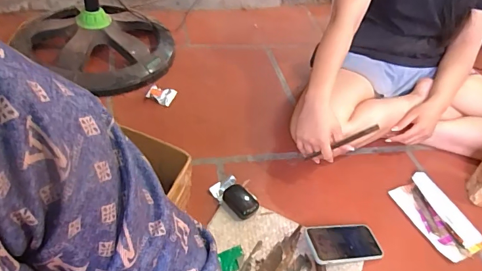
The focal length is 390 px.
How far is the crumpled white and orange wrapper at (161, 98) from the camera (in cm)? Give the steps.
Opposite edges: (149, 88), (173, 100)
Real span ≈ 7.6 cm
Span in pixels = √((173 - 149)² + (100 - 88)²) = 27 px
Distance = focal length × real span / span in pixels = 390 × 7.6 / 27 = 109.8 cm
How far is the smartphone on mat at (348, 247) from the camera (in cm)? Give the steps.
Opposite edges: (309, 246), (377, 241)
Real span ≈ 13.8 cm
Span in pixels = √((377 - 309)² + (246 - 241)²) = 68 px
Distance = focal length × real span / span in pixels = 390 × 13.8 / 68 = 79.1 cm
